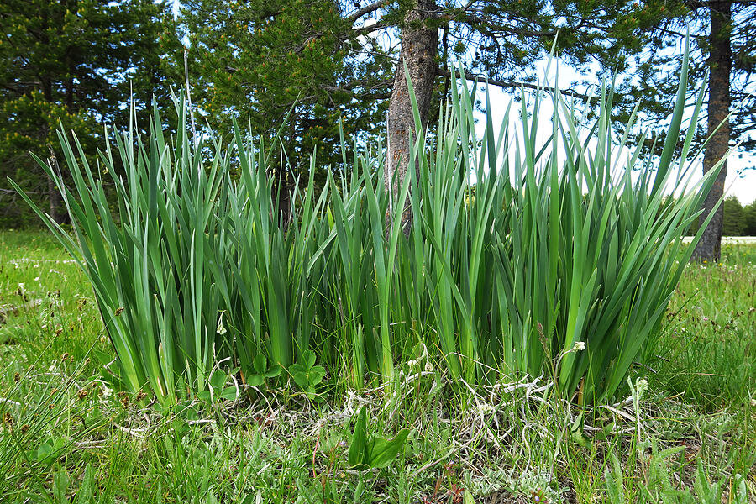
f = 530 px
Prompt: Let me know the depth of the dry stick at pixel (189, 99). A rough figure will do.
Response: ~0.8 meters

Prompt: Work out how far the pine branch at pixel (517, 85) is from the dry stick at pixel (189, 99). A rough figure will do.
Response: ~2.7 meters

Prompt: What depth would a depth sensor at the camera report for the pine branch at pixel (517, 85)? A rough figure will do.
Response: ~3.2 meters

